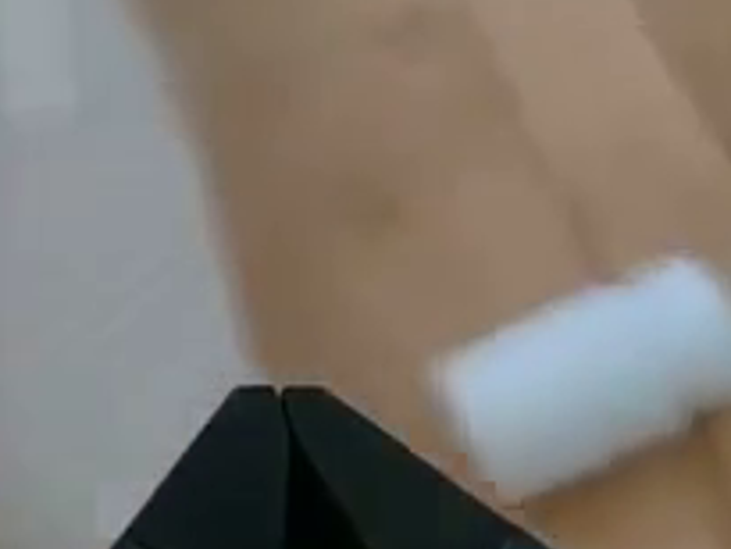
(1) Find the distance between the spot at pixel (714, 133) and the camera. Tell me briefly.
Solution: The spot at pixel (714, 133) appears at a camera distance of 361mm.
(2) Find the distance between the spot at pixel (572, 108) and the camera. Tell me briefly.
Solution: The spot at pixel (572, 108) appears at a camera distance of 384mm.
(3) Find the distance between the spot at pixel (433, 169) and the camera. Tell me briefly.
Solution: The spot at pixel (433, 169) appears at a camera distance of 385mm.
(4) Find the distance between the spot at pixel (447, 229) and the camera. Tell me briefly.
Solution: The spot at pixel (447, 229) appears at a camera distance of 369mm.
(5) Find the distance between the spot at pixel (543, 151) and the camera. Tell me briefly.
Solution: The spot at pixel (543, 151) appears at a camera distance of 377mm.
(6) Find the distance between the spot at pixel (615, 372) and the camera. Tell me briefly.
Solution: The spot at pixel (615, 372) appears at a camera distance of 282mm.
